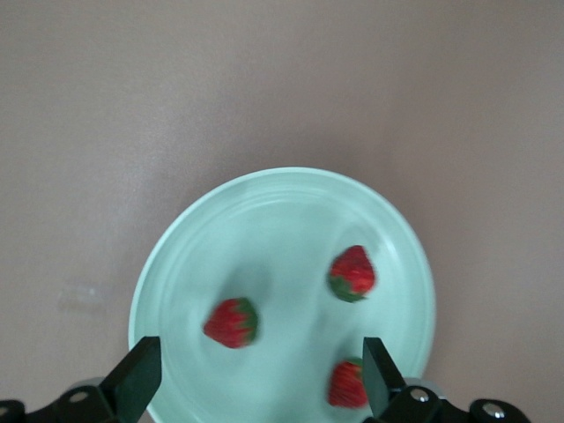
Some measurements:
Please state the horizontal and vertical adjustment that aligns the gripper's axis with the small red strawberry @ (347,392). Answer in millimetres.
Right by 53 mm; down by 64 mm
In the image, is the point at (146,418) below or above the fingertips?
Below
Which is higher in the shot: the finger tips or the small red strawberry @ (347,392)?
The finger tips
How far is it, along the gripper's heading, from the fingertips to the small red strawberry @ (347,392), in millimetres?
Around 61 mm
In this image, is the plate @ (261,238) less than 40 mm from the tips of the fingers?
No
